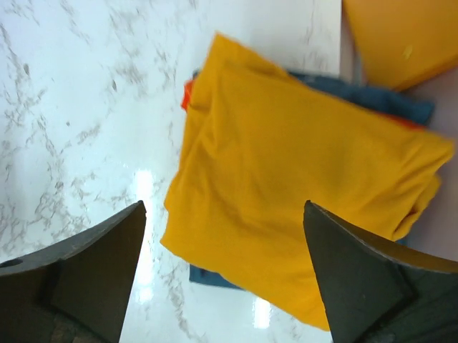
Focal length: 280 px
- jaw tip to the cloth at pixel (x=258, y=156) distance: 9.6 centimeters
